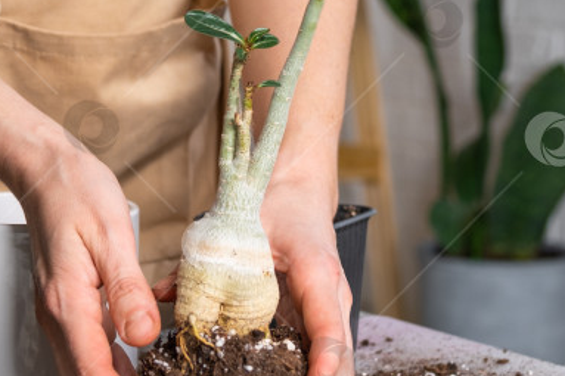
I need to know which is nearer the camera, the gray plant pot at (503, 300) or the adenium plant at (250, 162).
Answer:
The adenium plant.
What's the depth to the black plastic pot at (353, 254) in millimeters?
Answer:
1048 mm.
